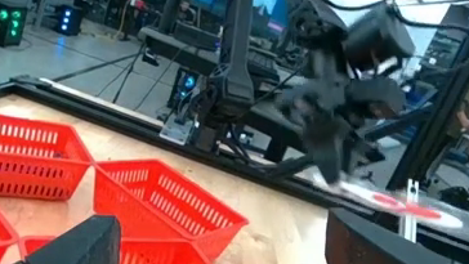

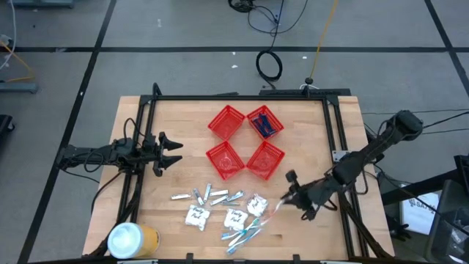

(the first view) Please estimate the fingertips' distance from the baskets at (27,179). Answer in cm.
The gap from the gripper tips to the baskets at (27,179) is around 37.7 cm.

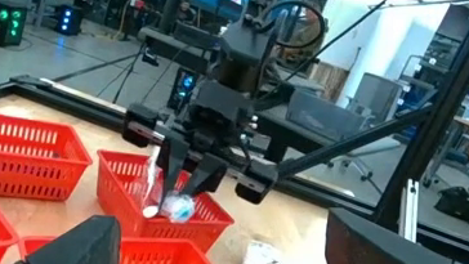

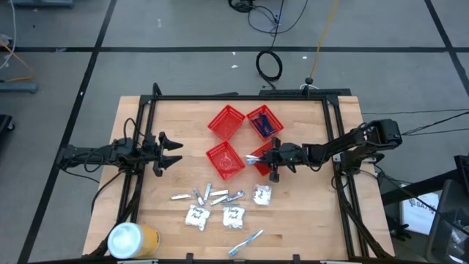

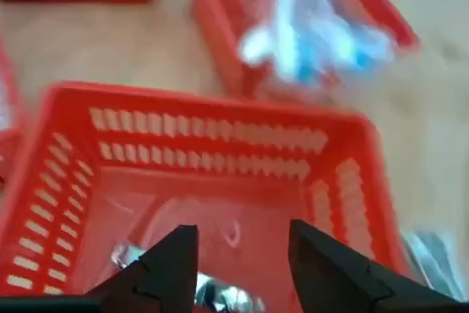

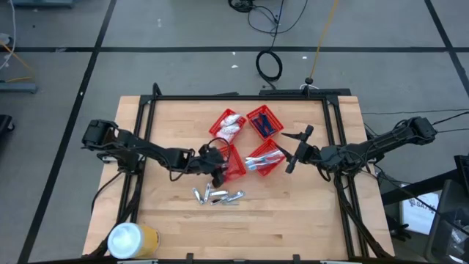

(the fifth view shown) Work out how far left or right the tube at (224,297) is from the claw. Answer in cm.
The horizontal offset in the image from the tool tip to the tube at (224,297) is 0.4 cm left.

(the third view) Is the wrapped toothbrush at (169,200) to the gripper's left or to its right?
Compared with the jaws, the wrapped toothbrush at (169,200) is off to the left.

